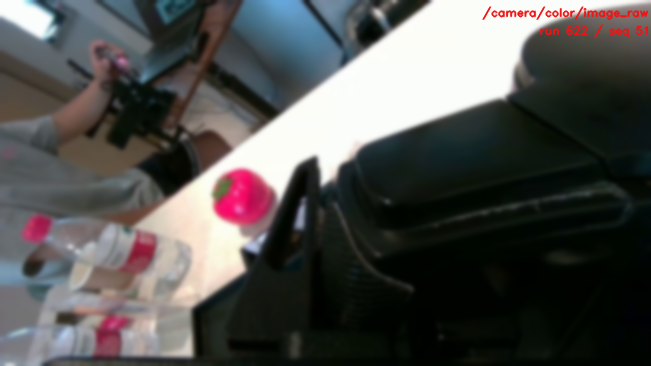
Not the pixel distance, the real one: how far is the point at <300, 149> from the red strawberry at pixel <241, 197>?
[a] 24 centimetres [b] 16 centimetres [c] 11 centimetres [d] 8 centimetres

c

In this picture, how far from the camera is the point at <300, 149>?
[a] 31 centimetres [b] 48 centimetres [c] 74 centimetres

b

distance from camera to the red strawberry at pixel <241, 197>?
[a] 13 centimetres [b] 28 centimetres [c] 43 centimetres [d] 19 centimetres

c

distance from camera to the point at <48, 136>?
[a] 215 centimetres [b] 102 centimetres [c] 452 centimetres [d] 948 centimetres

b

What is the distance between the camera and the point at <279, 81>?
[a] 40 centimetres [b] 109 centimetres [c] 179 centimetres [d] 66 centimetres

c

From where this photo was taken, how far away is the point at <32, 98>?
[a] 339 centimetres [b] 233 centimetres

b

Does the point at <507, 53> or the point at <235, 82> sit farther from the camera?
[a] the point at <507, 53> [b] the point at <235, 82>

b

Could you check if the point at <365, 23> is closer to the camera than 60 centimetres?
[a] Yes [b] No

b

